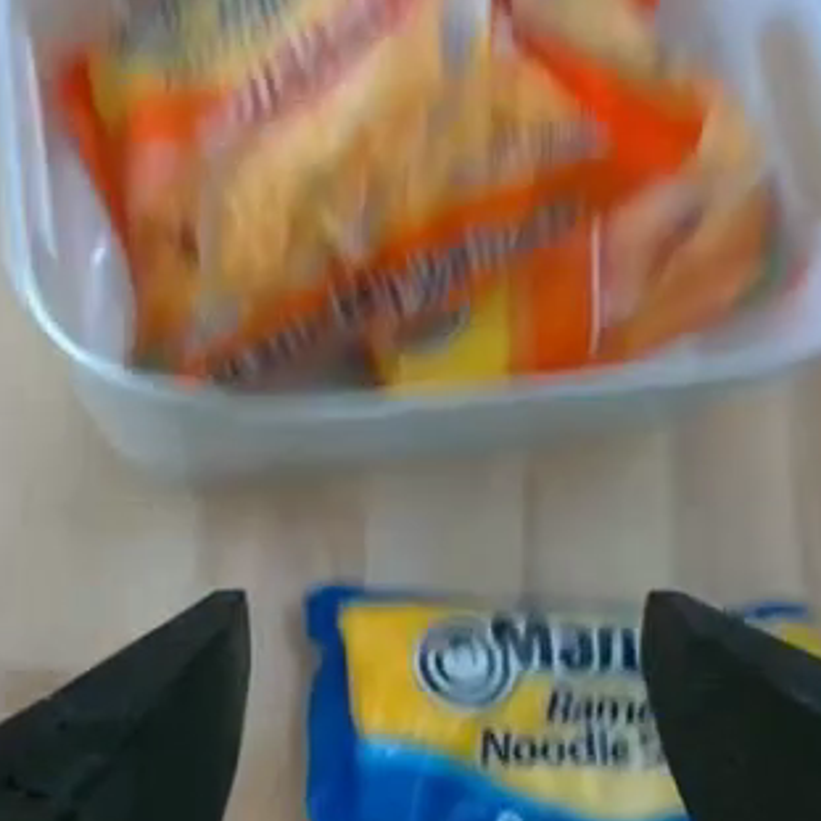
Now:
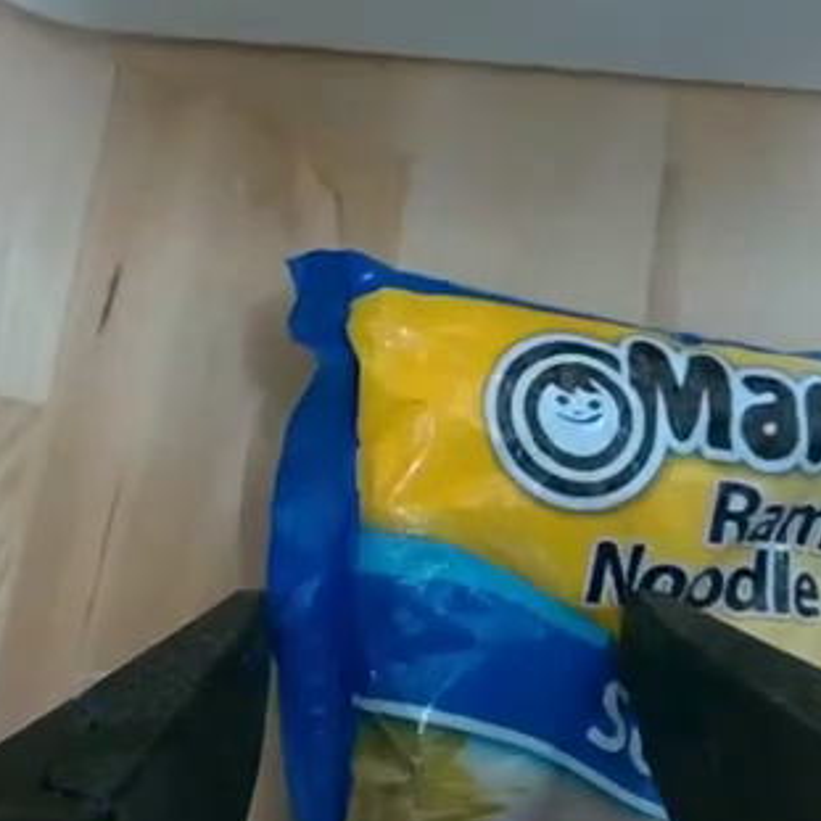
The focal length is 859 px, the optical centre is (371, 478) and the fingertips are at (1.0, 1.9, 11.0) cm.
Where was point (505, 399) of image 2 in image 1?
[424, 658]
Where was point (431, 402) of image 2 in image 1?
[384, 664]
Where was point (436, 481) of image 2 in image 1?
[391, 706]
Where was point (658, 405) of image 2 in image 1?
[510, 651]
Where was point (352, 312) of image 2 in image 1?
[338, 620]
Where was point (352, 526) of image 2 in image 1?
[350, 735]
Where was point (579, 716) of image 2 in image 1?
out of view
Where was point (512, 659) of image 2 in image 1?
[440, 803]
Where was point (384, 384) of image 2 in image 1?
[358, 656]
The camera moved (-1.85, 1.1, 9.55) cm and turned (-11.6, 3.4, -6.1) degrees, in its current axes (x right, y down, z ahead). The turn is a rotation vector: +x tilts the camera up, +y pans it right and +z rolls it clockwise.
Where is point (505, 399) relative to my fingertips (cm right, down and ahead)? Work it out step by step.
Match in image 1: (424, 658)
Lens distortion: small
Without the rotation = (424, 658) rotated by (11.6, -3.4, 6.1) degrees = (362, 483)
Shift in x = 362 − 505 = -143 px
Pixels from centre = 362 − 371 = -9 px
Depth = (focal length × move right − pixels from centre × move ahead) ÷ shift = (859 × (-1.85) − (-9) × 9.55) ÷ (-143) = (-1589.15 − (-85.95)) ÷ (-143) = -1503.2 ÷ (-143) = 10.5 cm
Right of the camera = (x − centre x) × depth ÷ focal length = (505 − 371) × 10.5 ÷ 859 = 1.6 cm
Down from the camera = (y − centre y) × depth ÷ focal length = (399 − 478) × 10.5 ÷ 859 = -1.0 cm
Offset = (right, down, depth) − fingertips = (1.6, -1.0, 10.5) − (1.0, 1.9, 11.0) = (0.6, -2.9, -0.5) cm
Would the fingertips close on that exact spot? no
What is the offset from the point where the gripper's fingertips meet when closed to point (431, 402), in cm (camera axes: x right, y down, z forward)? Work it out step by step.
Match in image 1: (384, 664)
Lens distortion: small
Without the rotation = (384, 664) rotated by (11.6, -3.4, 6.1) degrees = (323, 485)
Shift in x = 323 − 431 = -108 px
Pixels from centre = 323 − 371 = -48 px
Depth = (focal length × move right − pixels from centre × move ahead) ÷ shift = (859 × (-1.85) − (-48) × 9.55) ÷ (-108) = (-1589.15 − (-458.4)) ÷ (-108) = -1130.75 ÷ (-108) = 10.5 cm
Right of the camera = (x − centre x) × depth ÷ focal length = (431 − 371) × 10.5 ÷ 859 = 0.7 cm
Down from the camera = (y − centre y) × depth ÷ focal length = (402 − 478) × 10.5 ÷ 859 = -0.9 cm
Offset = (right, down, depth) − fingertips = (0.7, -0.9, 10.5) − (1.0, 1.9, 11.0) = (-0.3, -2.8, -0.5) cm
Would the fingertips close on that exact spot? no
